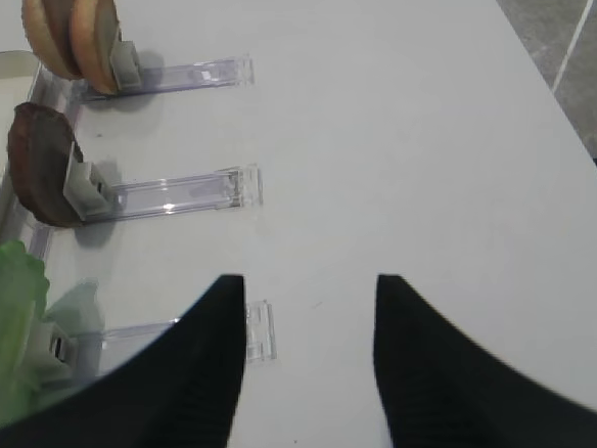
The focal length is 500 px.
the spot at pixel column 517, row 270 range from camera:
341 mm.
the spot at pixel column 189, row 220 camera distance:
371 mm.
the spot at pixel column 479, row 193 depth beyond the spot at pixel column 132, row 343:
63 mm.
